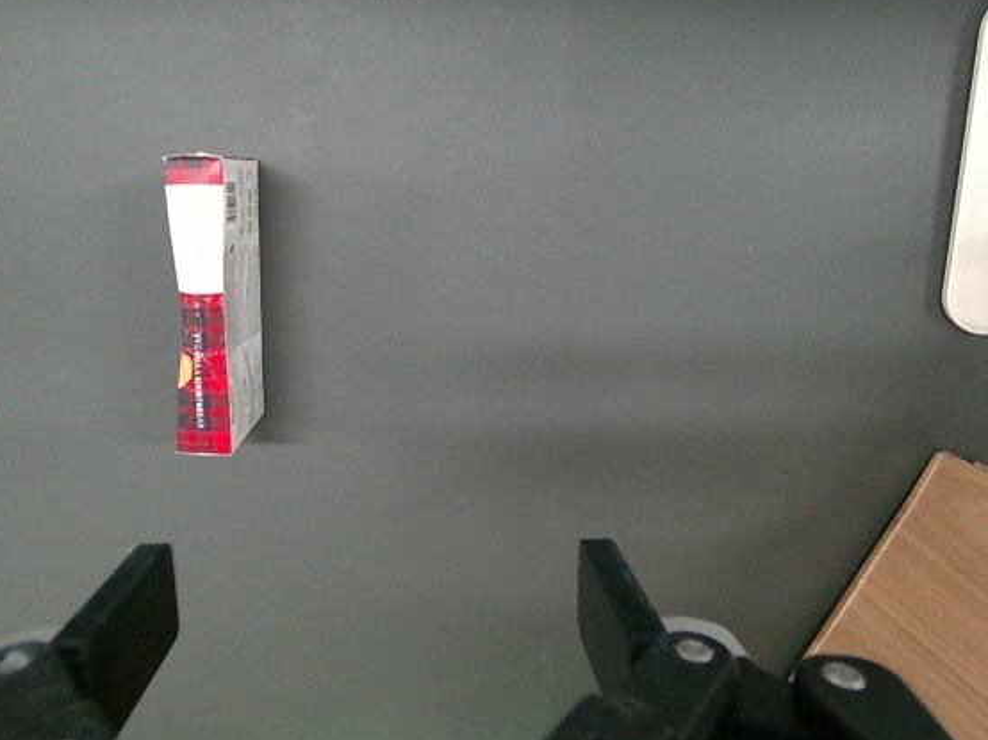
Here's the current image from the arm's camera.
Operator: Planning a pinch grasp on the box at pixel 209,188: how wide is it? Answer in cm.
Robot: Just about 5.8 cm.
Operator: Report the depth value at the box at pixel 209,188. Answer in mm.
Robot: Around 434 mm.
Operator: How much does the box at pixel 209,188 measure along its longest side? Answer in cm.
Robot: It comes to about 21.2 cm.
